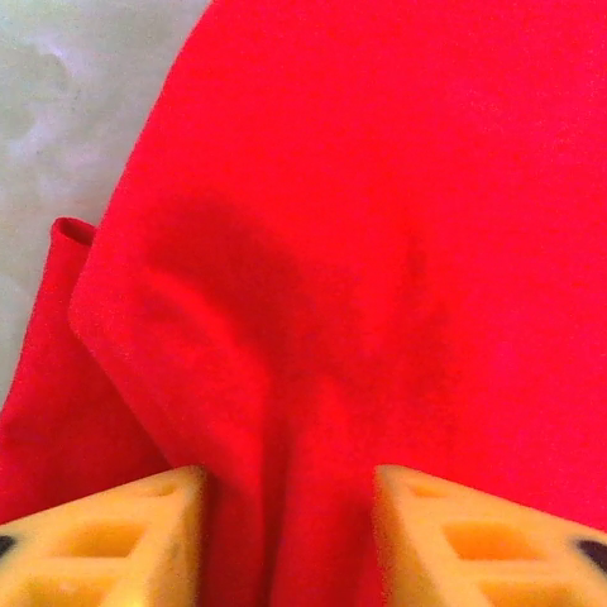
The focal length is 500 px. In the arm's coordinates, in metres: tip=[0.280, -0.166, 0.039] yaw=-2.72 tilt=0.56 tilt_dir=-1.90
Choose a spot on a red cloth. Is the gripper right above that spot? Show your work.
Red cloth: pixel (393, 239)
Going straight down, the gripper lands at: (276, 442)
Offset right in the picture: about 0.032 m
Offset up in the picture: about 0.042 m
Picture right, in the arm's axes = (cos(yaw), sin(yaw)) = (cos(-2.72), sin(-2.72)) = (-0.912, -0.409)
Picture up, in the arm's axes = (-sin(yaw), cos(yaw)) = (0.409, -0.912)
Move = offset right * picture right + offset up * picture up = 0.032 * (-0.912, -0.409) + 0.042 * (0.409, -0.912) = (-0.012, -0.051) m
Goal = tip + move = (0.280, -0.166) + (-0.012, -0.051) = (0.268, -0.217) m
Distance to move = sqrt((-0.012)^2 + (-0.051)^2) = 0.052 m
Lined up (within 0.02 m)? 0.052 >= 0.02, so no
